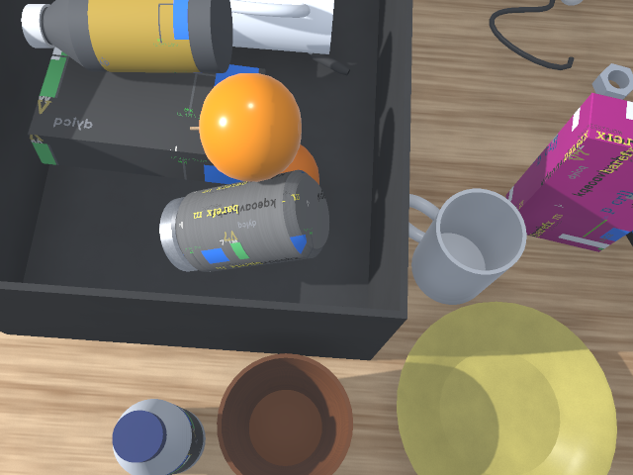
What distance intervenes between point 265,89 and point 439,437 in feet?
0.990

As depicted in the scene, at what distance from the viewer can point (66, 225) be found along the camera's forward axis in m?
0.545

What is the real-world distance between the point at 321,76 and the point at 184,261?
24.5 centimetres

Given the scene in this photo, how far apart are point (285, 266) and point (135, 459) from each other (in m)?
0.217

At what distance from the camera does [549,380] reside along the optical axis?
518 mm

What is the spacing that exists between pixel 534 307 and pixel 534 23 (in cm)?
29.8

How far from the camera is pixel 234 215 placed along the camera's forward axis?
1.413ft

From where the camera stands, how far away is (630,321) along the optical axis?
21.34 inches

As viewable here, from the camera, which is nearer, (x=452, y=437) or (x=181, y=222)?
(x=181, y=222)

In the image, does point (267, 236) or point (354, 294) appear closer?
point (267, 236)

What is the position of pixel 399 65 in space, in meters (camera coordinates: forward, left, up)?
(0.447, -0.059, 0.122)

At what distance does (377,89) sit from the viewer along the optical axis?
0.590m

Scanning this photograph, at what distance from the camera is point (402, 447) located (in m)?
0.499

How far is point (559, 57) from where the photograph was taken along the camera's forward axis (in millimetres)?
628

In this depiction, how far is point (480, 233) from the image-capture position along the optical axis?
1.746 feet

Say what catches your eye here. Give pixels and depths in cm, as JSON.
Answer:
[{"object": "box", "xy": [126, 120], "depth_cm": 45.2}, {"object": "bottle", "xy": [135, 34], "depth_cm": 41.3}]

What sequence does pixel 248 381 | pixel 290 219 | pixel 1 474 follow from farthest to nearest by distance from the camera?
pixel 1 474 > pixel 248 381 > pixel 290 219

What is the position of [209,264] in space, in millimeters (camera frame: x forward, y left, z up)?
(458, 79, -20)
